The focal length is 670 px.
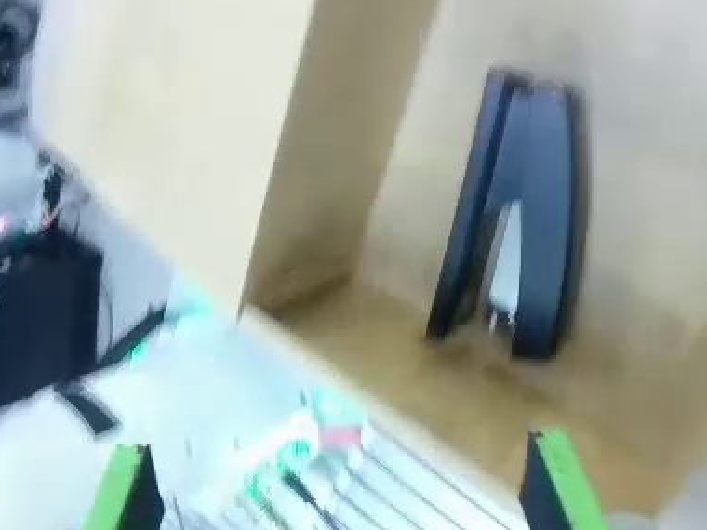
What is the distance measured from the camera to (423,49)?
0.288 metres

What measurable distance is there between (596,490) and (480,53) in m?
0.185

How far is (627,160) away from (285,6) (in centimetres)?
14.6

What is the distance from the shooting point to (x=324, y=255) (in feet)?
1.004

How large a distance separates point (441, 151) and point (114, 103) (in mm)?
166

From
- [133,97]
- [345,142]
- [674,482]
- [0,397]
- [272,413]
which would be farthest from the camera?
[0,397]

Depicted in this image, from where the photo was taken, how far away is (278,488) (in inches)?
21.39

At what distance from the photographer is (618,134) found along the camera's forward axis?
253 mm

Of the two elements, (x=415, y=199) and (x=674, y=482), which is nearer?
(x=674, y=482)

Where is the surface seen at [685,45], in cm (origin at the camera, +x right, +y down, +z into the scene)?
(12.9, -8.5, 22.8)

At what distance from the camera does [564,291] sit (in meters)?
0.257

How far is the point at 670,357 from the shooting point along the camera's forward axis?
0.260 meters

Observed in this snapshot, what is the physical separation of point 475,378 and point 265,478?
30.8 cm

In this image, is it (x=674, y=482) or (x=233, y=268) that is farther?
(x=233, y=268)

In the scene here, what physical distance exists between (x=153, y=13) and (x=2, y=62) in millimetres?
1691

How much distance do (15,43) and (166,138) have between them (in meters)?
1.710

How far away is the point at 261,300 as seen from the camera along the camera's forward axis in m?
0.279

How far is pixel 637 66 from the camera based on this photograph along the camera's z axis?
241 mm

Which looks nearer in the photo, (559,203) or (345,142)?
(559,203)

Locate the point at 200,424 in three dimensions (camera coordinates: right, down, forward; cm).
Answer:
(-11.2, 11.7, 47.1)

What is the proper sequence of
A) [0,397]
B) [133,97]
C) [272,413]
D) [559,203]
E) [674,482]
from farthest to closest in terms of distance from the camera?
[0,397] → [272,413] → [133,97] → [559,203] → [674,482]

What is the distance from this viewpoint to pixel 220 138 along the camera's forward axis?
26.0 centimetres

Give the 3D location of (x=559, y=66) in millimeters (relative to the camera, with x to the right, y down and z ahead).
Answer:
(85, -82, 259)
